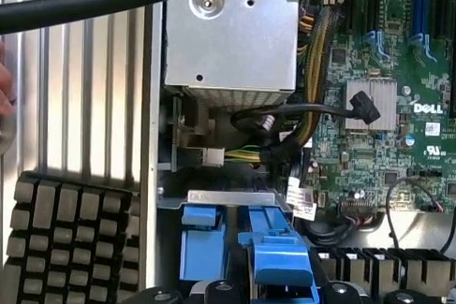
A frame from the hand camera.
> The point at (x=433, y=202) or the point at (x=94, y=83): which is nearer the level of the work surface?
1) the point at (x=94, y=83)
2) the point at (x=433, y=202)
1)
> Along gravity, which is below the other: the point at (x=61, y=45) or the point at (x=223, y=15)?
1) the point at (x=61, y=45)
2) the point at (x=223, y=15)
1)
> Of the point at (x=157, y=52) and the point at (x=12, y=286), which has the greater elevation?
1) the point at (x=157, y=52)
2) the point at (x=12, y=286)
1)
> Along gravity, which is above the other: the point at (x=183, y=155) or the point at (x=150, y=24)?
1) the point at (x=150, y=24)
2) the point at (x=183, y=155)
1)
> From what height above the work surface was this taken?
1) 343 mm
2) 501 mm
1)
